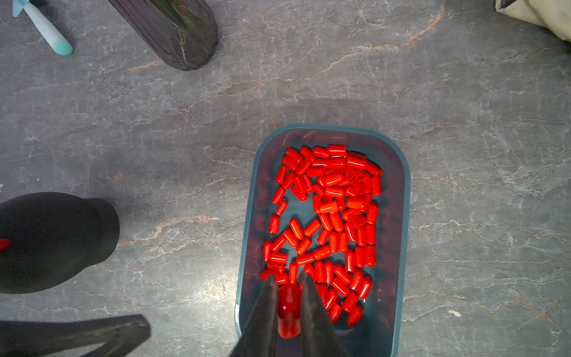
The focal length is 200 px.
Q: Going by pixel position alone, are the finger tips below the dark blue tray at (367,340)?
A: No.
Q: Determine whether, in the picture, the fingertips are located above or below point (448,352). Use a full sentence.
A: The fingertips appear above point (448,352) in the picture.
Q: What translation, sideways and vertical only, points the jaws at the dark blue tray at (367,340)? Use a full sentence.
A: The gripper is lined up with the dark blue tray at (367,340) once it moves 0.093 meters to the right and 0.177 meters down.
